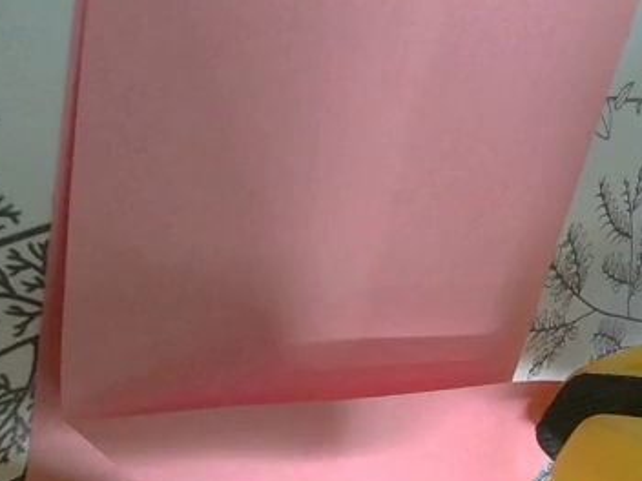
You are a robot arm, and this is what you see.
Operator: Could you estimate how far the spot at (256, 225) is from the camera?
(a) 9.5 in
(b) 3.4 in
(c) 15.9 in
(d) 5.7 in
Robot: b
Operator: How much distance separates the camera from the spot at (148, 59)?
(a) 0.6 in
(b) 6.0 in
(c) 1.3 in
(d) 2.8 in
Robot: d
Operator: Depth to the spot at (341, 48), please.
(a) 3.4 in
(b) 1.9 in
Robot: a
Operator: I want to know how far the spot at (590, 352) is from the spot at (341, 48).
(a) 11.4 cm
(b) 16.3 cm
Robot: a
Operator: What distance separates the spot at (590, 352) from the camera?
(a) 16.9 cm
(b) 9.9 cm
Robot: a
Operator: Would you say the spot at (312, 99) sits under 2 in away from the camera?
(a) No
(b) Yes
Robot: a
